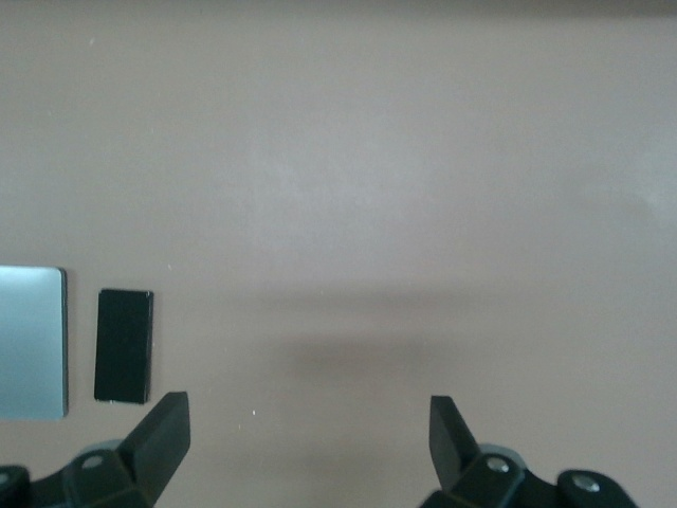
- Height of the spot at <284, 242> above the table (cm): 0.0
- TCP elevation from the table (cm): 39.9
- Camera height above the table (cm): 55.9
